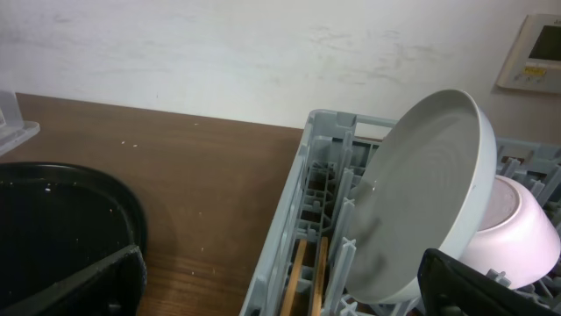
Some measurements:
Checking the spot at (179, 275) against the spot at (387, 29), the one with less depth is the spot at (179, 275).
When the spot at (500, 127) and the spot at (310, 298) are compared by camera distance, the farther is the spot at (500, 127).
